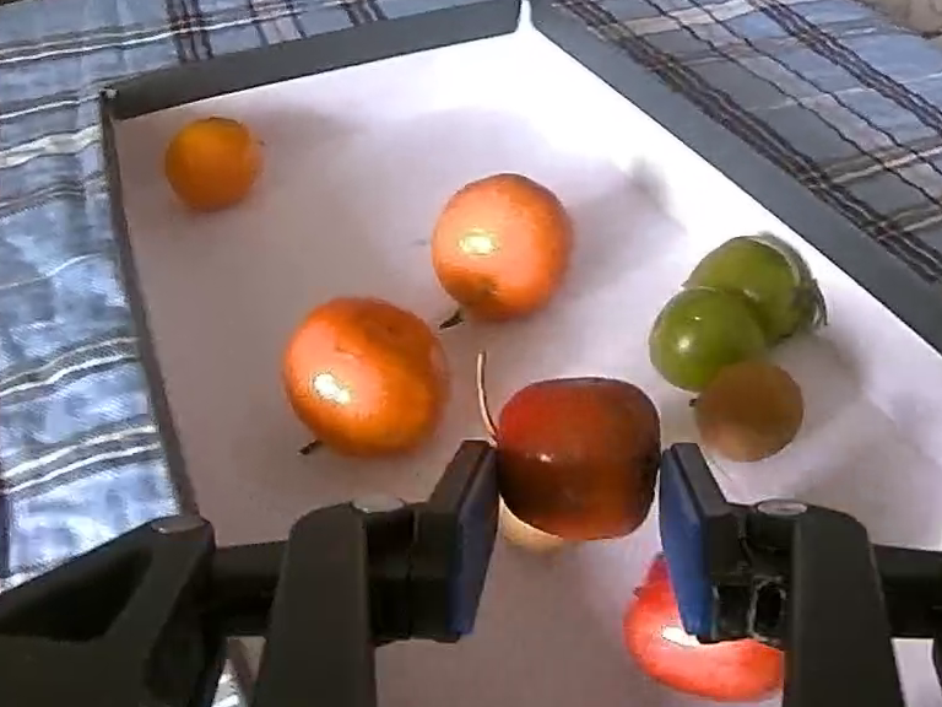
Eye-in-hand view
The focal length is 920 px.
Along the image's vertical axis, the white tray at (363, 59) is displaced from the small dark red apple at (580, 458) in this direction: up.
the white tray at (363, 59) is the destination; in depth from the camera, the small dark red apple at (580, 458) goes farther
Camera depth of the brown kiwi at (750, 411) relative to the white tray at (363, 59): closer.
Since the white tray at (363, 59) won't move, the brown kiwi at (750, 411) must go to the left in the image to meet it.
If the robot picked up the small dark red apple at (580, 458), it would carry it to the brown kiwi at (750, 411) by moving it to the right in the frame.
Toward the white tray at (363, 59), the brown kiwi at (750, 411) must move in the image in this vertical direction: up.
